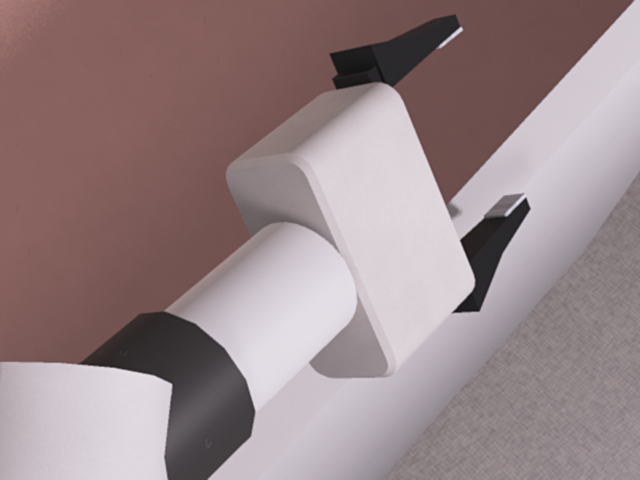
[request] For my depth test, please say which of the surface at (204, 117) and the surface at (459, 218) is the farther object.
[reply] surface at (204, 117)
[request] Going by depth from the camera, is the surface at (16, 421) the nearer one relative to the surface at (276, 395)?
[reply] Yep
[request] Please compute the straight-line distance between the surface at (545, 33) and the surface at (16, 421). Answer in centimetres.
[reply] 68
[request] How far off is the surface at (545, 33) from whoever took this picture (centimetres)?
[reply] 103
